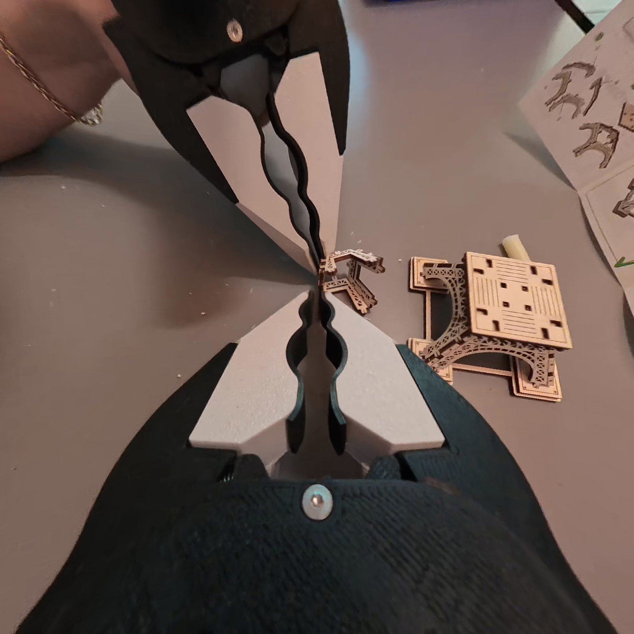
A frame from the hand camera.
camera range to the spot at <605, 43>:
18 centimetres
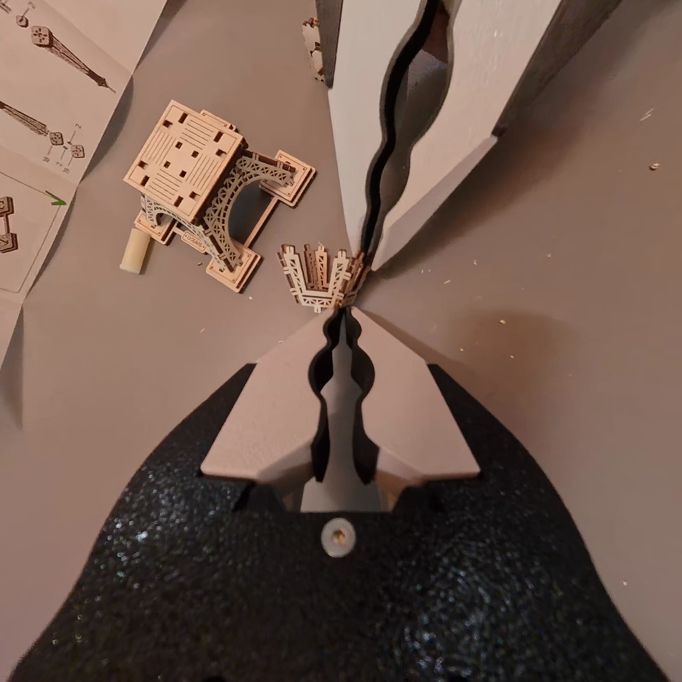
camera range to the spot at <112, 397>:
17 centimetres
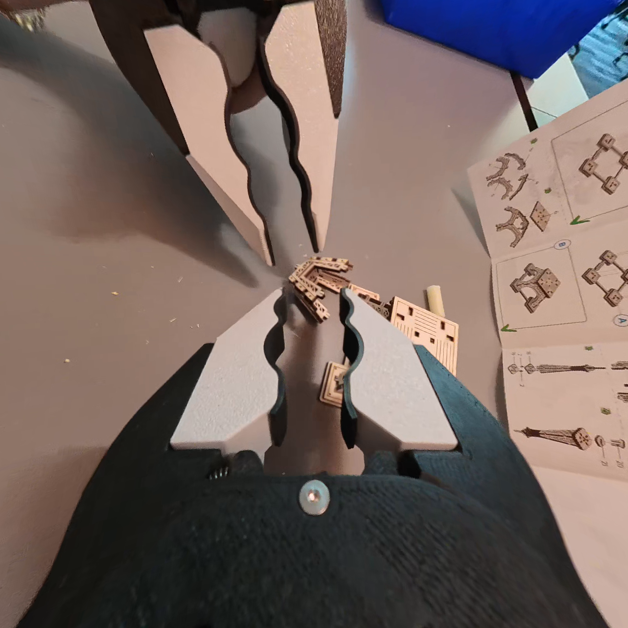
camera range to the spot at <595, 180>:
19 centimetres
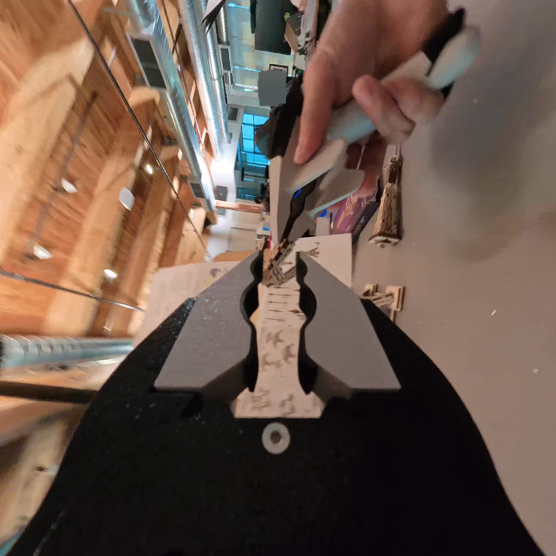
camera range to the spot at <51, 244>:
279 centimetres
